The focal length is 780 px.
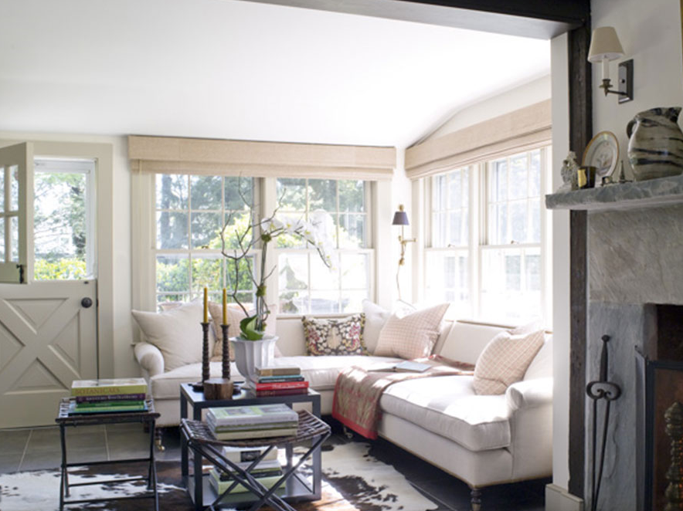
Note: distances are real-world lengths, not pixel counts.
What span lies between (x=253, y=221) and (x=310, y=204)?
19.7 inches

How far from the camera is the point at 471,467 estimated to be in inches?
141

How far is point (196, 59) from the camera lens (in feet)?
16.0

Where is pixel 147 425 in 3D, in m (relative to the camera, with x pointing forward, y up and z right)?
(5.56, -1.20, -1.36)

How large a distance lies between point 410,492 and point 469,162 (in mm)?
2527

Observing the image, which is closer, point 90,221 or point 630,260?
point 630,260

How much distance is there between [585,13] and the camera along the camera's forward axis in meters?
3.25

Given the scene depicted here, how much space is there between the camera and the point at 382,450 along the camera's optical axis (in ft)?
15.9

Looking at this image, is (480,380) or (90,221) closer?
(480,380)

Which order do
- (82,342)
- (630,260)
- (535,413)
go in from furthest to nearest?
(82,342) → (535,413) → (630,260)

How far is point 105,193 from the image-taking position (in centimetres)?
592

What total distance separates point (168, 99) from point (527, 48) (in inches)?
98.5

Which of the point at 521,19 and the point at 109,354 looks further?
the point at 109,354

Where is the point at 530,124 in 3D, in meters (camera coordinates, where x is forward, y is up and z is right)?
(4.78, 0.81, 1.18)

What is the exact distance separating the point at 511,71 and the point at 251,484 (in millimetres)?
3055

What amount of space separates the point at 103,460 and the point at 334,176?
290cm

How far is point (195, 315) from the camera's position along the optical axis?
5.74 meters

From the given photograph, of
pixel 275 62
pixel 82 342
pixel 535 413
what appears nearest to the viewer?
pixel 535 413

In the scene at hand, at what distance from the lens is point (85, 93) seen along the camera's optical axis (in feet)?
17.4

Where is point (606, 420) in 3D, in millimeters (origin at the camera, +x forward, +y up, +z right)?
(2944, -638, 1022)

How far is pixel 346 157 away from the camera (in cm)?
645

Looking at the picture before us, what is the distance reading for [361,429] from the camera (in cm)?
478

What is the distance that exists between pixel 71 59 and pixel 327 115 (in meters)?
1.93
